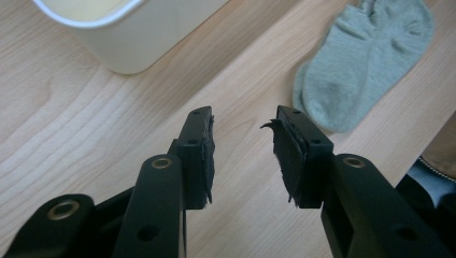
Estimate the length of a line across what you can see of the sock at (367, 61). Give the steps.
Real size ≈ 7.7 cm
Endpoints: (331, 27), (392, 86)
Size in pixels = √((392 − 331)² + (86 − 27)²) = 85 px
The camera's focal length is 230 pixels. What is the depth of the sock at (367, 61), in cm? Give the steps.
Depth = focal length × real size ÷ size in pixels = 230 × 7.7 ÷ 85 = 20.8 cm
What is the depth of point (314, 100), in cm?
17.8
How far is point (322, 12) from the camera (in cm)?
21.8
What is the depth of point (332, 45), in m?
0.196
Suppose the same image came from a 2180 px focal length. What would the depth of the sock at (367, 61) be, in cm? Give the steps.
Depth = focal length × real size ÷ size in pixels = 2180 × 7.7 ÷ 85 = 197.5 cm
